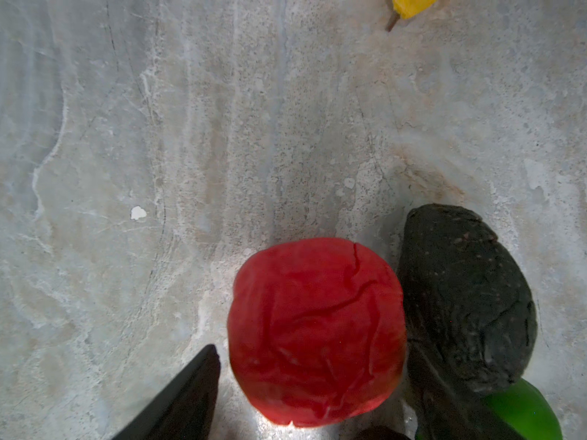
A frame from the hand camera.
[INFO] line length the dark avocado seen at (469, 301) to the green fruit seen at (522, 409): 60 mm
[INFO] depth difference (the spot at pixel (390, 33) farther than the green fruit seen at (522, 409)): 34 mm
[INFO] closer to camera (the red apple seen at (313, 297) vs the spot at pixel (349, 152)): the red apple seen at (313, 297)
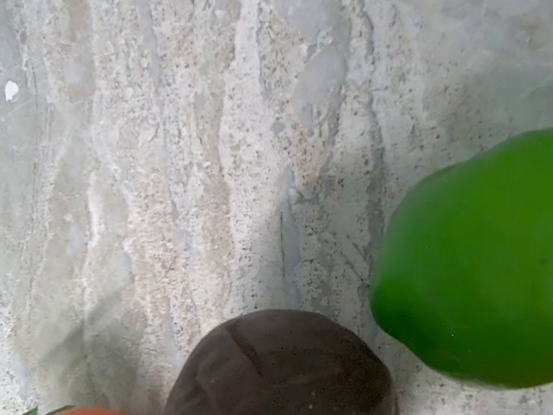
[INFO] line length the dark fruit seen at (281, 380) to the spot at pixel (258, 280): 64 mm
[INFO] closer to camera (the spot at pixel (17, 188) vs the dark fruit seen at (281, 380)): the dark fruit seen at (281, 380)
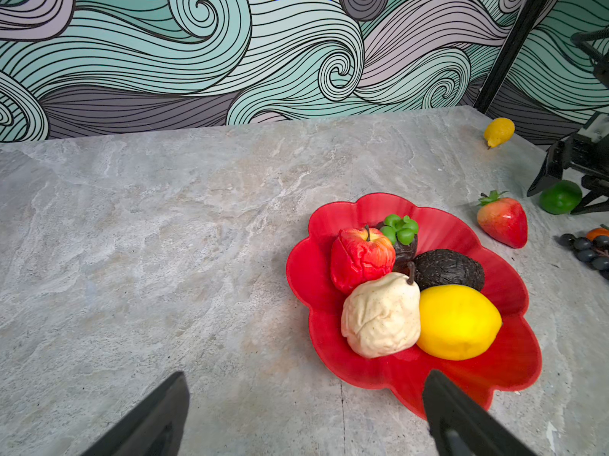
[INFO] line length the spot at pixel (84, 359) to the small yellow lemon seen at (499, 132): 794 mm
[INFO] closer to camera (the small yellow lemon seen at (499, 132) vs the spot at pixel (513, 241)): the spot at pixel (513, 241)
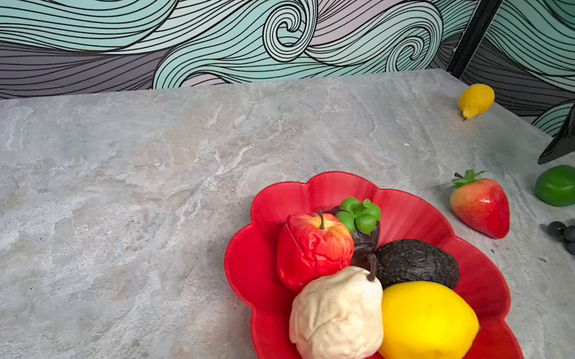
[INFO] line length the small yellow fruit seen at (476, 99) to the red flower-shaped fruit bowl seen at (244, 265): 582 mm
[INFO] closer to camera (the small yellow fruit seen at (476, 99) vs the spot at pixel (361, 225)): the spot at pixel (361, 225)
